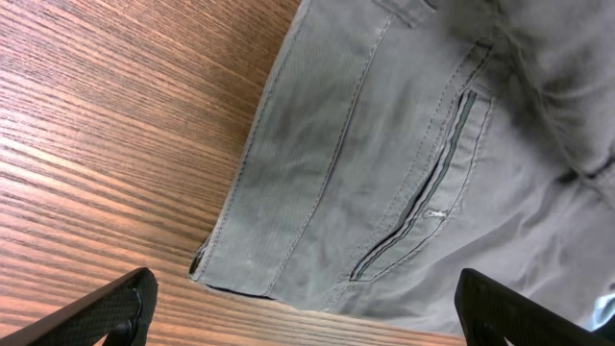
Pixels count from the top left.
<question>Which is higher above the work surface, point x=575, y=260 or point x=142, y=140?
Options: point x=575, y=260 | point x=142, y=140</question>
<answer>point x=575, y=260</answer>
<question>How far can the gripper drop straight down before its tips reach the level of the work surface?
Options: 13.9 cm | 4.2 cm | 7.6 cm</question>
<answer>7.6 cm</answer>
